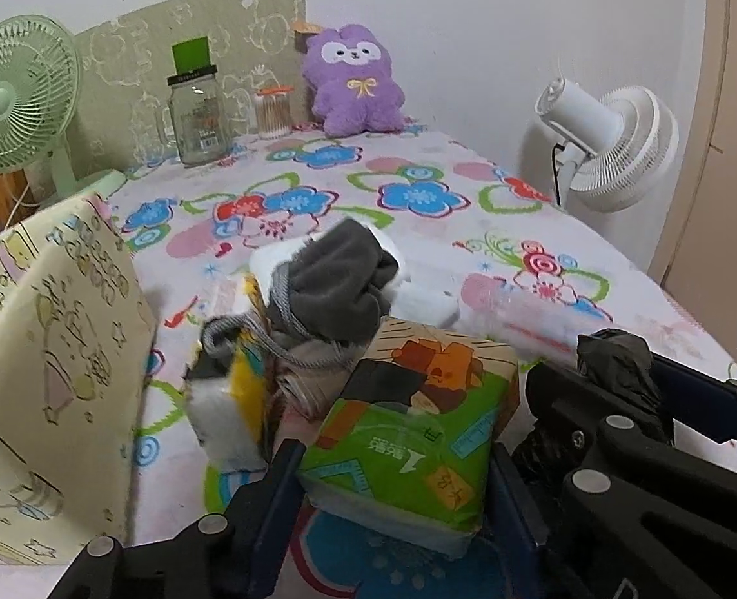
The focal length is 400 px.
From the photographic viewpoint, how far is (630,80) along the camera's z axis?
2.408ft

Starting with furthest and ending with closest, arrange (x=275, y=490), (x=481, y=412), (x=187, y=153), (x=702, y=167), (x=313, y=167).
(x=702, y=167) > (x=187, y=153) > (x=313, y=167) > (x=481, y=412) > (x=275, y=490)

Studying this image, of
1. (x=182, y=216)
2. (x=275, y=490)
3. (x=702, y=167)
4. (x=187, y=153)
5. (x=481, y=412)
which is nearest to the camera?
(x=275, y=490)

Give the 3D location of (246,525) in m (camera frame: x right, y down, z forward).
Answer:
(-0.028, 0.049, 0.074)

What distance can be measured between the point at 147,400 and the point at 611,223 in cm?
118.6

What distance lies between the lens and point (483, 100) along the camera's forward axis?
0.71 metres

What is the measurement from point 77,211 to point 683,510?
240 mm

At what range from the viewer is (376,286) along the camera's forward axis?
6.89 inches

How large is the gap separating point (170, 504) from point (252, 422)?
0.198 feet

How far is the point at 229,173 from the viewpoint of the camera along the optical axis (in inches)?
18.17

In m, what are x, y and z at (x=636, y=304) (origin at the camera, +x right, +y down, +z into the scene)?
(0.177, -0.001, 0.220)

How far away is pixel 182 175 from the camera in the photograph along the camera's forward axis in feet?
1.59

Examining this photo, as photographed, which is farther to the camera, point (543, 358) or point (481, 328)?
point (481, 328)

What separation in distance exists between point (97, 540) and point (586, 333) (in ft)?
0.68

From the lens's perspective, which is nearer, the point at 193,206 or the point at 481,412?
the point at 481,412

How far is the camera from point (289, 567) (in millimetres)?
117

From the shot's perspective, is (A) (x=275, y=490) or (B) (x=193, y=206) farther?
(B) (x=193, y=206)

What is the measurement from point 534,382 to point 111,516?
0.545 feet

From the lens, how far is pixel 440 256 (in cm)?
26.9

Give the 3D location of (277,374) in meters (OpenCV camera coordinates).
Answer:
(-0.037, 0.029, 0.155)

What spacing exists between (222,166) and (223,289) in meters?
0.39

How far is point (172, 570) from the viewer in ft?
0.18

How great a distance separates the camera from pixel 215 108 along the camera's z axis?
1.578 feet
